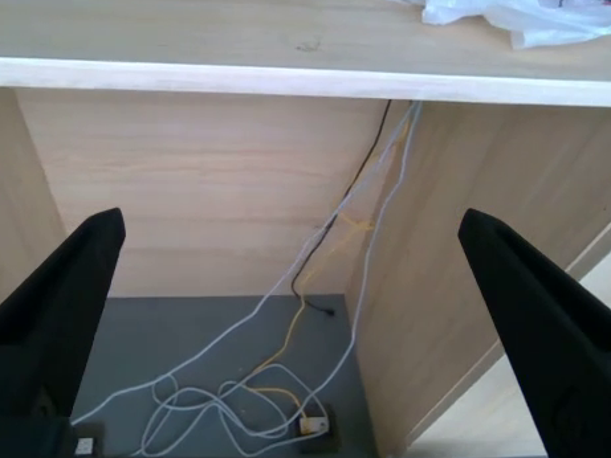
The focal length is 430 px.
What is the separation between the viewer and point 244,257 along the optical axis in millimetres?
1170

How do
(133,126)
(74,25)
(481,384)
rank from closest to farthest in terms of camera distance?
1. (74,25)
2. (481,384)
3. (133,126)

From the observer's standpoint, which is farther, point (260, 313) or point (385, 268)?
point (260, 313)

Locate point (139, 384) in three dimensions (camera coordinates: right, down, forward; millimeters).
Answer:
(-421, 400, 1087)

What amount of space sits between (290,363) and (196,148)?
0.622 meters

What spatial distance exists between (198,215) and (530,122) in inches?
27.77

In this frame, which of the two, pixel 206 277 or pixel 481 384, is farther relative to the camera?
pixel 206 277

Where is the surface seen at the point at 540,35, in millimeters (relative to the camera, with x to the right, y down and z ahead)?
(151, -125, 301)

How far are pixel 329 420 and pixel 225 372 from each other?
288 mm

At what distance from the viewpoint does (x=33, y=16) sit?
0.288 m

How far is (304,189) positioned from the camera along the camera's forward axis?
1.022m

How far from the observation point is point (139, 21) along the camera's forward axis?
11.78 inches

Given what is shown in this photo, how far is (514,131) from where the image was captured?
2.055ft

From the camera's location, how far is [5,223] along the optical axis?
2.397 feet

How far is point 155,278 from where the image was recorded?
118.7 centimetres

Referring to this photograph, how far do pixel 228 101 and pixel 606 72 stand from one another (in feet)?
2.116

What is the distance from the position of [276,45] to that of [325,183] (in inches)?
28.77

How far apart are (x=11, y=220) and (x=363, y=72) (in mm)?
746

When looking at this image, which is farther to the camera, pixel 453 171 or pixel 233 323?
pixel 233 323

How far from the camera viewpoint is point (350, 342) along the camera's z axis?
4.048 ft

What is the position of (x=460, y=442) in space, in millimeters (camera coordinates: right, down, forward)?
(313, 433, 909)

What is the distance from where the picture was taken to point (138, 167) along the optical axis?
36.21 inches

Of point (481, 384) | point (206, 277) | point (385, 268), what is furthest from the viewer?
point (206, 277)
